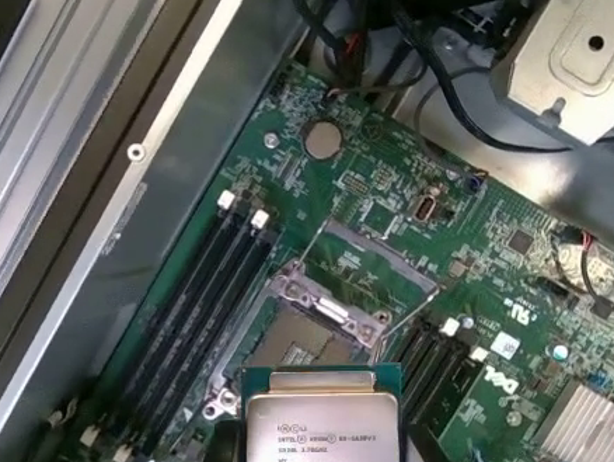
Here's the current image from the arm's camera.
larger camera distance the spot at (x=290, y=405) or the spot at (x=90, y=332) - The spot at (x=90, y=332).
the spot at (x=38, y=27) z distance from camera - 33 centimetres.
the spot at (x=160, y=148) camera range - 16 centimetres.
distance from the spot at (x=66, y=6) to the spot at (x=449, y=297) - 28 centimetres.
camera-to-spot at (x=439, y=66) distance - 26 centimetres.
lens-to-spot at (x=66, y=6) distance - 33 centimetres.
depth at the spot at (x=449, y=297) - 31 centimetres.
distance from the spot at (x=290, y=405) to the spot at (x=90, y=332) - 14 centimetres.
